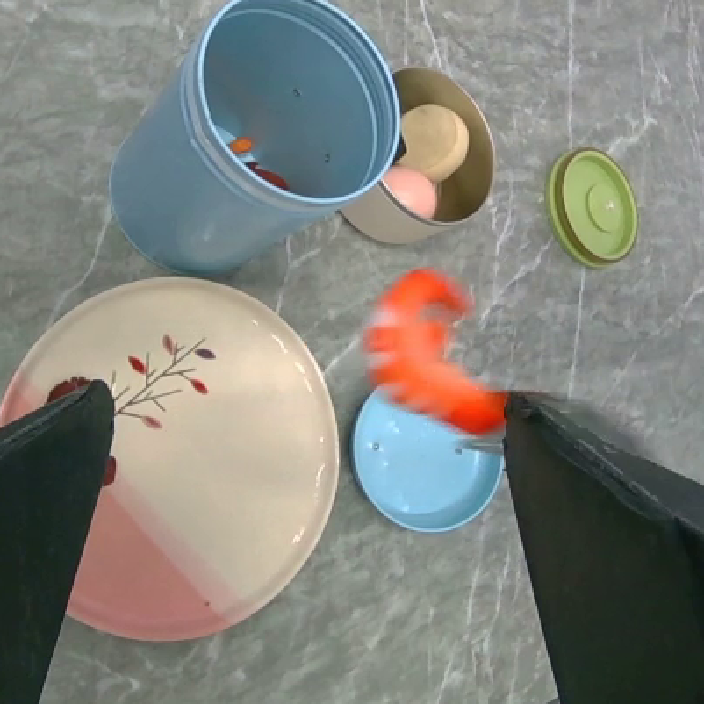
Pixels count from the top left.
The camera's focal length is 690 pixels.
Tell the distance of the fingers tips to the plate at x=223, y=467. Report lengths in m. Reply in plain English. Straight-line range from the fingertips to the plate at x=223, y=467: 0.288 metres.
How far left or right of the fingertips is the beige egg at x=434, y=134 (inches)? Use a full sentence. The off-center distance of the beige egg at x=434, y=134 from the gripper centerline is 3.0 inches right.
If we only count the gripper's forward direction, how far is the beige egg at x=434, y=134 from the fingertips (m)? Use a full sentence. The forward distance from the fingertips along the gripper's pointing direction to the beige egg at x=434, y=134 is 0.343 metres.
